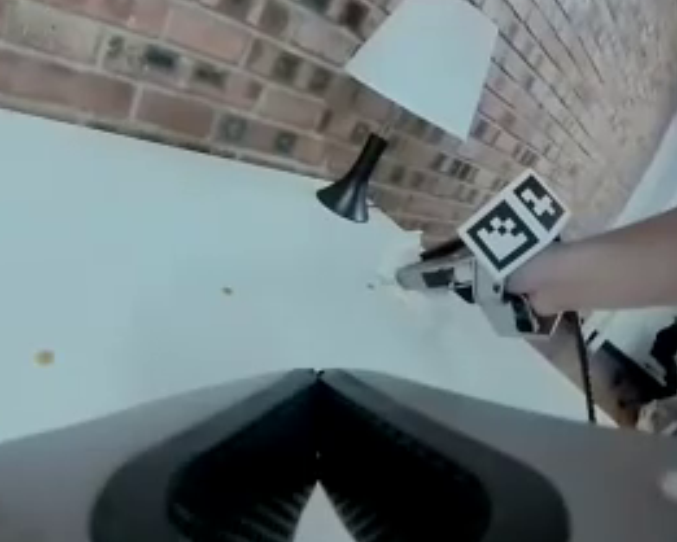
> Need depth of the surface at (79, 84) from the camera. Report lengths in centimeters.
38.8
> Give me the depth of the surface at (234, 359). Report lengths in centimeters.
28.1
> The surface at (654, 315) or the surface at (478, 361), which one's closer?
surface at (478, 361)
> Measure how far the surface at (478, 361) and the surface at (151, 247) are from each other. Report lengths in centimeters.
36.5
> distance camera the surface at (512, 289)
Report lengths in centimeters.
38.4
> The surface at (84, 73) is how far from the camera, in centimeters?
38.2
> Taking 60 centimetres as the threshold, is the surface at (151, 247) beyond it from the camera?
No
